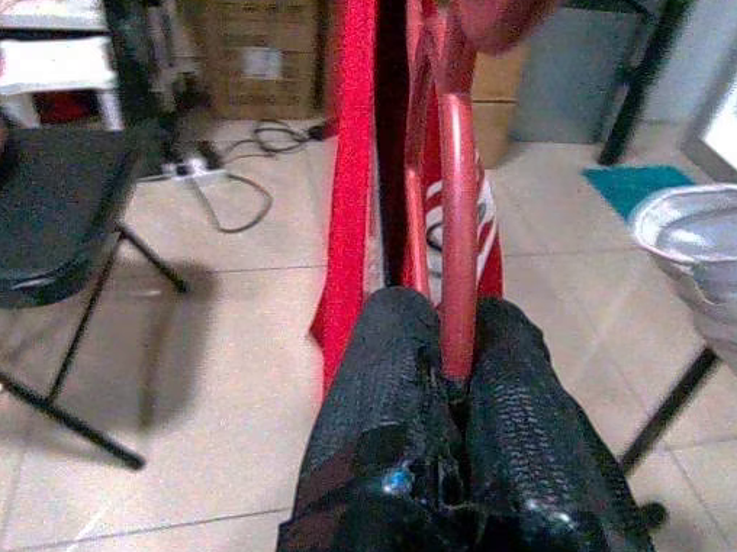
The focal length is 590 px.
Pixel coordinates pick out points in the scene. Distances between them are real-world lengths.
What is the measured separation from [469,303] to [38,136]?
106.5 cm

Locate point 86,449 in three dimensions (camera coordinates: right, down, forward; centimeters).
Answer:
(-44.5, 27.5, 95.3)

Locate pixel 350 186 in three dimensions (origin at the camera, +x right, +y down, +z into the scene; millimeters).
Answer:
(-4, -20, 130)

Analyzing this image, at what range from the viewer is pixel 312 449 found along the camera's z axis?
6.6 cm

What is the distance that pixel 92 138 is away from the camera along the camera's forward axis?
97.4 cm

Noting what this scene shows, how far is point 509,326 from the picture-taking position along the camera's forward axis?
0.260ft

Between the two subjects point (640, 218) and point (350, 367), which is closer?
point (350, 367)

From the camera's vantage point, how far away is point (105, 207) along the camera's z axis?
2.843 ft

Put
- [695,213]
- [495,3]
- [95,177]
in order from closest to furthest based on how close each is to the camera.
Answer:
[495,3] → [695,213] → [95,177]

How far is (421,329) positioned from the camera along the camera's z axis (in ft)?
0.248

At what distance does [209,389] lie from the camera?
3.435 feet

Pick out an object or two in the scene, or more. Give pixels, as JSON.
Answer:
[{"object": "red hanger", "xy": [457, 232]}]

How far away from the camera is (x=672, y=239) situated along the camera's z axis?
454 millimetres

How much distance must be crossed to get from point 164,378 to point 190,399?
69mm

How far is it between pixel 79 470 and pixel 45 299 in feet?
1.062

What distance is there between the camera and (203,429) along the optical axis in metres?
0.985

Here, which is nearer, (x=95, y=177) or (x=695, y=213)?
(x=695, y=213)

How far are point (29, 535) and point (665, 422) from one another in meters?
0.869
